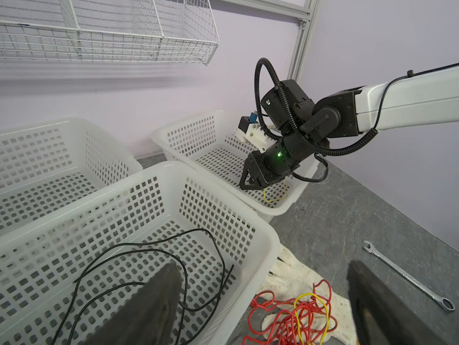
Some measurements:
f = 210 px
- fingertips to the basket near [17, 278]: left by 11.4 inches, down by 5.8 inches, forward by 4.2 inches
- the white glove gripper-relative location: right by 2.4 inches, down by 10.4 inches, forward by 7.1 inches
